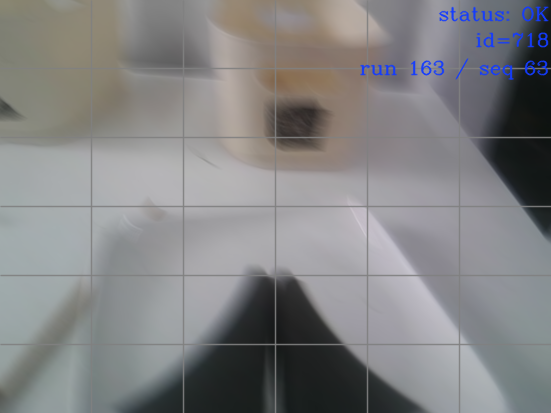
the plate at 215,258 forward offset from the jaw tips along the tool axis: 8.7 in
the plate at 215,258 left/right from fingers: left 1.9 in
